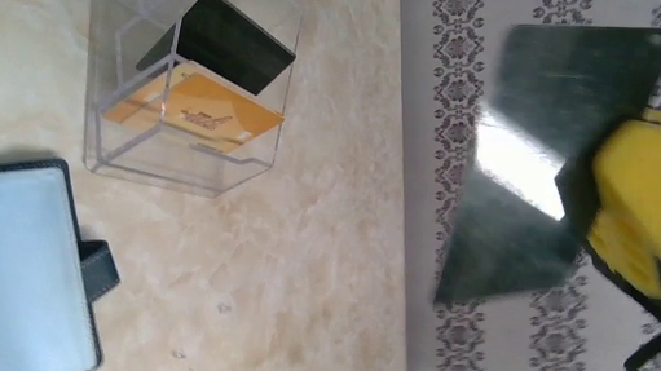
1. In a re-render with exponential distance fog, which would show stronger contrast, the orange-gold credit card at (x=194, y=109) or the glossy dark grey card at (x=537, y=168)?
the glossy dark grey card
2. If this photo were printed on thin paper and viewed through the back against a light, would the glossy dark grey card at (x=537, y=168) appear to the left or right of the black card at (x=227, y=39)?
left
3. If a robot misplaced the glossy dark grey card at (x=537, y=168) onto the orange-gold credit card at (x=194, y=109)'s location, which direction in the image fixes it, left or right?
right
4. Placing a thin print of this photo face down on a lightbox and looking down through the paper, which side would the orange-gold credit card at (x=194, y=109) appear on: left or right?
right
